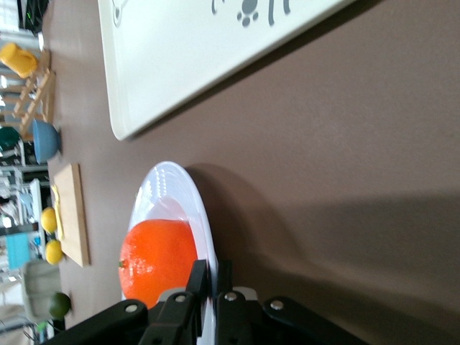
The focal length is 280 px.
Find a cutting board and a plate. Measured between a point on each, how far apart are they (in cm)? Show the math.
Cutting board: pixel (74, 244), depth ~ 70.2 cm
Plate: pixel (168, 194), depth ~ 23.5 cm
Difference in the image plane ~ 38.3 cm
Depth difference = 70.2 - 23.5 = 46.7 cm
Distance = sqrt(difference in the image plane**2 + depth difference**2) = sqrt(38.3**2 + 46.7**2) = 60.4 cm
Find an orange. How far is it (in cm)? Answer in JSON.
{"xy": [159, 251], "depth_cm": 18.6}
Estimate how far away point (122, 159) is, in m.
0.404
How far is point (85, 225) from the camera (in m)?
0.634
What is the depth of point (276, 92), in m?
0.172
